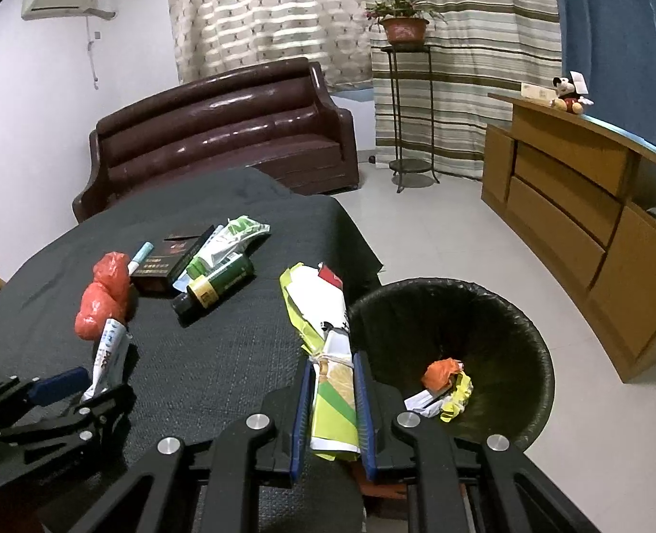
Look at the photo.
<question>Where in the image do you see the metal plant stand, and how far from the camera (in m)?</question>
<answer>(411,114), 1.7 m</answer>
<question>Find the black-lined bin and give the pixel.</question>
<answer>(509,324)</answer>
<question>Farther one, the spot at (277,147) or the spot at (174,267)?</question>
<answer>spot at (277,147)</answer>
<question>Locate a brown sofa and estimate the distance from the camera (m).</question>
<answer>(232,133), 1.8 m</answer>
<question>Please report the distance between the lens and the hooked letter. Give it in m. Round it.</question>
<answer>Can't see any hooked letter.</answer>
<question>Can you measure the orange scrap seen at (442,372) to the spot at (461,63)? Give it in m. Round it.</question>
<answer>1.9</answer>
